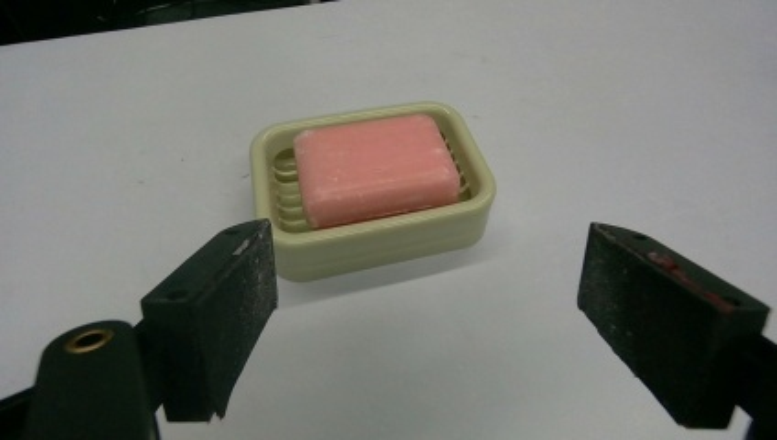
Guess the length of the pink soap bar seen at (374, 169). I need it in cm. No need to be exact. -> around 8 centimeters
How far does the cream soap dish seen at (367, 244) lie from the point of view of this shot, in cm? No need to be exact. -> around 19 centimeters
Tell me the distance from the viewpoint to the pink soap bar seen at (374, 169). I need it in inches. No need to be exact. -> around 7 inches
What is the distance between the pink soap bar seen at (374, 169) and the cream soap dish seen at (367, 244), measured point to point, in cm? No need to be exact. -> around 4 centimeters
